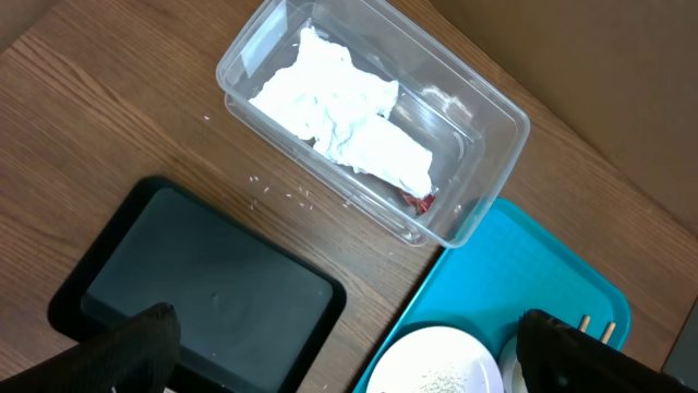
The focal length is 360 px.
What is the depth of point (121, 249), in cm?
40.4
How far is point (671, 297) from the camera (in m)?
0.560
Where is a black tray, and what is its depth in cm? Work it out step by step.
Position in the image: (172, 254)
Edges: (93, 243), (307, 370)
Size in the image = √((307 − 93)² + (370 − 243)²) = 249 px
True size ≈ 28.7 cm
Depth = focal length × true size / size in the image = 360 × 28.7 / 249 = 41.5 cm
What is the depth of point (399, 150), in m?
0.425
